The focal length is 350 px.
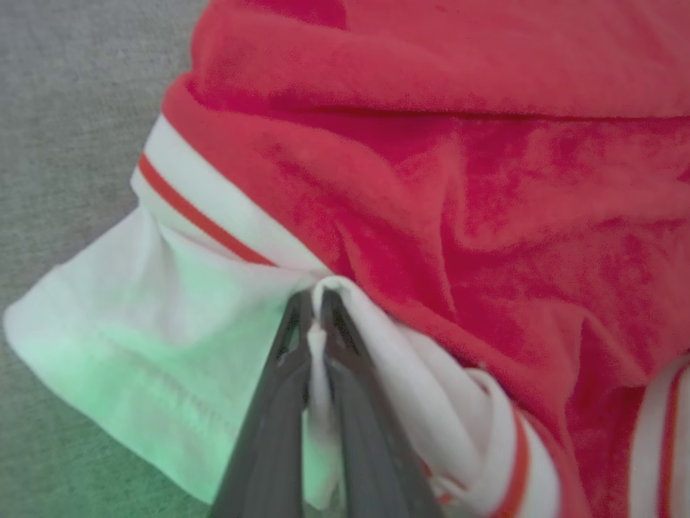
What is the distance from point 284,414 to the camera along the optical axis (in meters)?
0.064

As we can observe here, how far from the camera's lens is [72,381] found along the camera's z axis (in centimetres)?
7.9

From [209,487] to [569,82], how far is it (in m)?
0.172

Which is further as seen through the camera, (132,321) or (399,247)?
(399,247)

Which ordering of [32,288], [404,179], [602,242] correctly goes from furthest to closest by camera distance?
[602,242], [404,179], [32,288]

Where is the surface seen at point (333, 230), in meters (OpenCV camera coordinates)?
(-0.003, -0.008, 0.100)

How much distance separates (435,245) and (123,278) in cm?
8.4

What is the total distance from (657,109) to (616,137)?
24 mm

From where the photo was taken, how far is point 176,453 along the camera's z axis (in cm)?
8.6

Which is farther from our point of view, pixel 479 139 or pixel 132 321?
pixel 479 139

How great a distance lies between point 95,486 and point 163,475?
0.016 metres

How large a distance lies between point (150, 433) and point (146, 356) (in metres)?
0.020

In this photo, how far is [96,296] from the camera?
0.269 ft

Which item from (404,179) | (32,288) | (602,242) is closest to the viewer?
(32,288)

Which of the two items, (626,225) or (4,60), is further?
(626,225)

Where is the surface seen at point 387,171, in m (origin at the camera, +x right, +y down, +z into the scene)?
(0.012, -0.026, 0.104)

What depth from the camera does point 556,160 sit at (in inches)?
5.24

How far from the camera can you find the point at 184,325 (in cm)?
8.6

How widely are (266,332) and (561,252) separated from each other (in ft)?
0.351

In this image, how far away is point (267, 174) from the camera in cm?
9.6

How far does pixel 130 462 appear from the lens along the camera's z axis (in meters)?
0.087

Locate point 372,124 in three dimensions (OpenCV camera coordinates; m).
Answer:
(0.008, -0.042, 0.111)

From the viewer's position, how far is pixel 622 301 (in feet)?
0.448
